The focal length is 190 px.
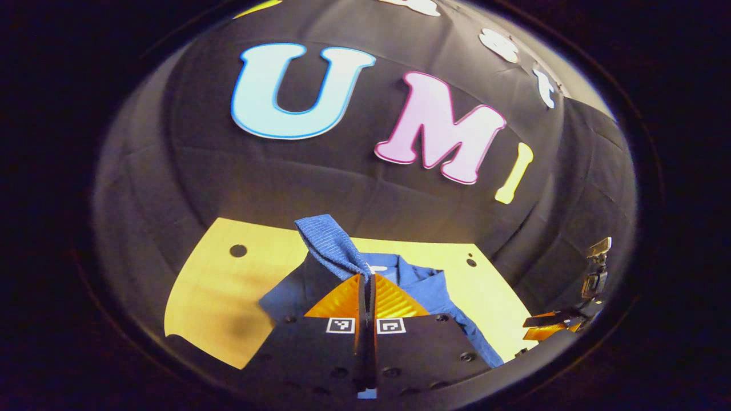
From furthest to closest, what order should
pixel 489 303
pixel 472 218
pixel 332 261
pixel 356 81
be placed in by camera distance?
pixel 472 218, pixel 489 303, pixel 356 81, pixel 332 261

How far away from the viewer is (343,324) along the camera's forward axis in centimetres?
7.0

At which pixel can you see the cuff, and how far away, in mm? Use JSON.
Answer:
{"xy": [331, 243], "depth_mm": 166}

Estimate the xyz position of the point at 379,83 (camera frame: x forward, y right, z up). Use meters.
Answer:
(0.327, 0.031, 0.337)

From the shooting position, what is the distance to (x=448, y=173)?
0.503 m

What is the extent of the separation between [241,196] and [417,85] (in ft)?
1.909

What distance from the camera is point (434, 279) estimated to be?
514mm

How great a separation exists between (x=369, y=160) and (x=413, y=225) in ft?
1.018

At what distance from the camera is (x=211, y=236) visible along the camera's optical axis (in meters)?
0.439

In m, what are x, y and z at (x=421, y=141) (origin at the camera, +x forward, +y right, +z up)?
(0.436, 0.145, 0.207)

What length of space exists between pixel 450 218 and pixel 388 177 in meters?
0.318

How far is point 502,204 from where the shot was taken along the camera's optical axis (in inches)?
24.87

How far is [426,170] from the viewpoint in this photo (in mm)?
496

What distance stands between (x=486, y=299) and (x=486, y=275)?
0.164 metres

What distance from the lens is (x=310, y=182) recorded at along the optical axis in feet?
1.510

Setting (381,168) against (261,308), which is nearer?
(261,308)

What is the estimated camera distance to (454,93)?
34.9 cm

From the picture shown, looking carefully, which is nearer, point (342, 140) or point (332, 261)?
point (332, 261)
